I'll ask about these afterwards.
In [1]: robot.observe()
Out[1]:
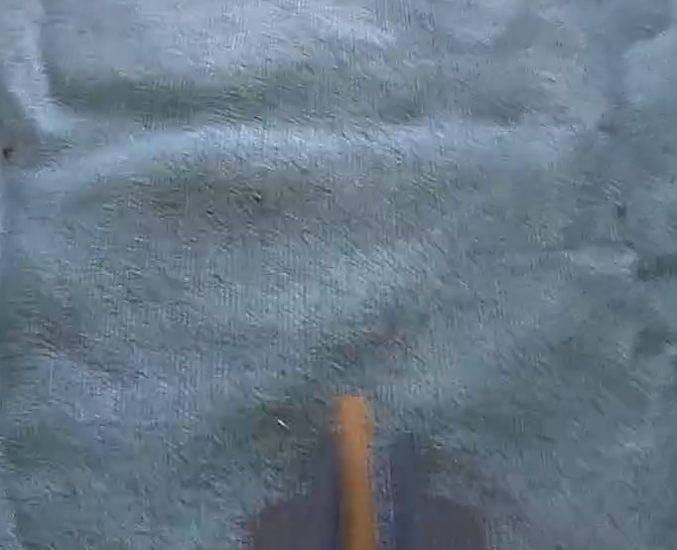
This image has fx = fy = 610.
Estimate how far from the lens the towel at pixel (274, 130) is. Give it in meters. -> 0.158 m
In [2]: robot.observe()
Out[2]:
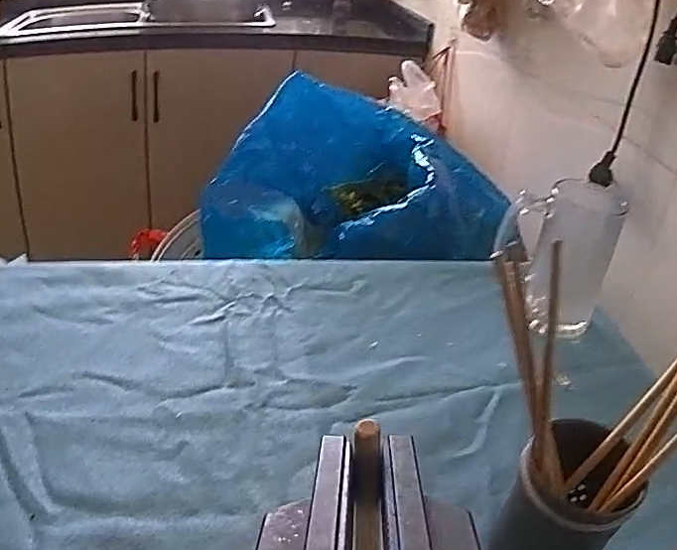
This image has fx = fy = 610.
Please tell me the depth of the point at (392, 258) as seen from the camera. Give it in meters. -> 0.752 m
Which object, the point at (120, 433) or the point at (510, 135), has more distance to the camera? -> the point at (510, 135)
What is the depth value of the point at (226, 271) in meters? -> 0.643 m
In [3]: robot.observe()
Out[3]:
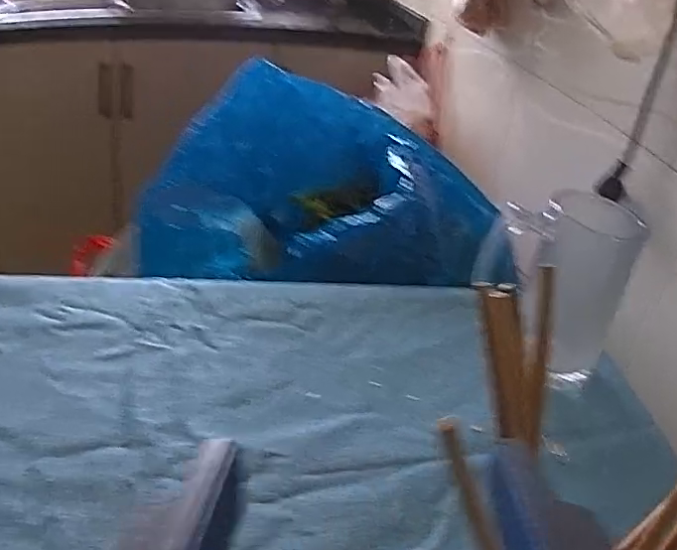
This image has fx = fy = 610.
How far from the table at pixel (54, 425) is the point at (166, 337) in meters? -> 0.124 m
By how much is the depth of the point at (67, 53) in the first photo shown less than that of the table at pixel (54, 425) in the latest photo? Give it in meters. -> 0.203 m
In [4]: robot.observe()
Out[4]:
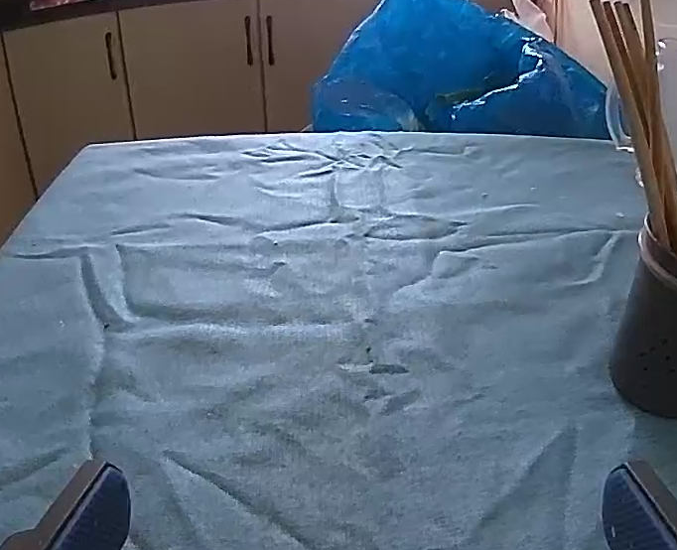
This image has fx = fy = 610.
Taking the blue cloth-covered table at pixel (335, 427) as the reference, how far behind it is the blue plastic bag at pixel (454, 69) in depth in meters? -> 0.572 m
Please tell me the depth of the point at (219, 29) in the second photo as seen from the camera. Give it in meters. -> 1.401 m
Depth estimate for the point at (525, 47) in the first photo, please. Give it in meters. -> 0.172 m
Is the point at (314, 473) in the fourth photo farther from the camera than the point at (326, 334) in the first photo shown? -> yes
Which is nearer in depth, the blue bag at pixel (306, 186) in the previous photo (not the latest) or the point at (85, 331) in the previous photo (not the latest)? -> the point at (85, 331) in the previous photo (not the latest)
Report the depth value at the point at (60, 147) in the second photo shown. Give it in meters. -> 1.441 m
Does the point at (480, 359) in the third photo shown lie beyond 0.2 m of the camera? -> yes
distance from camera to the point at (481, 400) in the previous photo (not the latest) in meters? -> 0.462 m
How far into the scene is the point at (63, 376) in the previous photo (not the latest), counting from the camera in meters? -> 0.415 m
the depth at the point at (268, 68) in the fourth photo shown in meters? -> 1.505 m
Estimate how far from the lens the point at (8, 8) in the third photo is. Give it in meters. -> 1.345 m
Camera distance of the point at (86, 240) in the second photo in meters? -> 1.604 m
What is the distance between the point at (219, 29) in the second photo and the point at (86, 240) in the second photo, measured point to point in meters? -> 0.681 m
